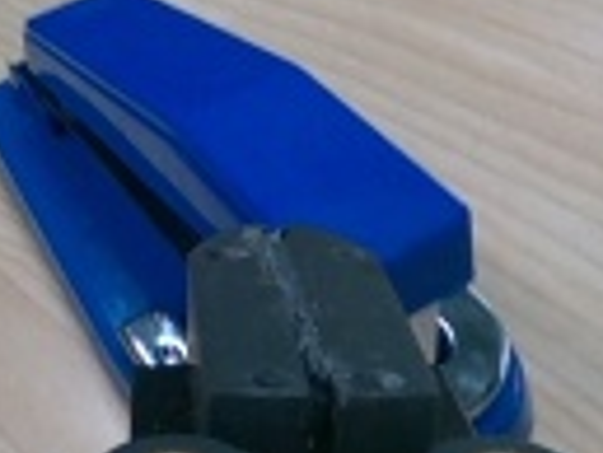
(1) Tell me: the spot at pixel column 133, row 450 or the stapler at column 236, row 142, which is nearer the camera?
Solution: The spot at pixel column 133, row 450 is nearer.
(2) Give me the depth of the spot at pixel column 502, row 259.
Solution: 0.198 m, roughly.
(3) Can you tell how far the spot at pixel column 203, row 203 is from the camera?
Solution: Around 0.160 m.
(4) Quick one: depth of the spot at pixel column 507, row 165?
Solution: I'd say 0.215 m.
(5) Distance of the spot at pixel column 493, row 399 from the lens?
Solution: The camera is 0.158 m from the spot at pixel column 493, row 399.
